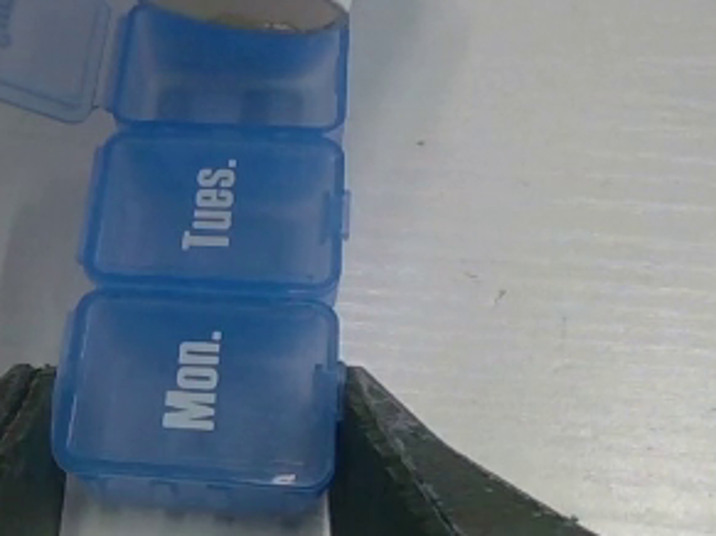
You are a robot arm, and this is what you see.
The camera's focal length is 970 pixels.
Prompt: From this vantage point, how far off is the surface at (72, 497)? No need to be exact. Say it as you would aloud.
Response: One hundred forty-five millimetres

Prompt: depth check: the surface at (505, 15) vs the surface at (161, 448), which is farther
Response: The surface at (505, 15)

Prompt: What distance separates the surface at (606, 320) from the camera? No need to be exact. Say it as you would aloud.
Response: One hundred sixty-seven millimetres

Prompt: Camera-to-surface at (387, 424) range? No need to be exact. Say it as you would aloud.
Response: One hundred eighteen millimetres

